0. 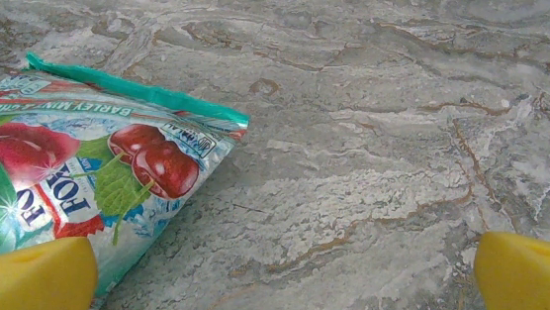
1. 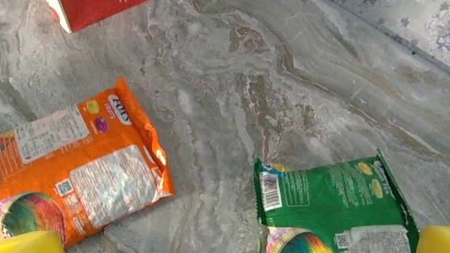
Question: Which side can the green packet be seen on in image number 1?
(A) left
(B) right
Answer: (B) right

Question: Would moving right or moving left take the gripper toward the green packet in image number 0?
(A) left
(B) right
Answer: (A) left

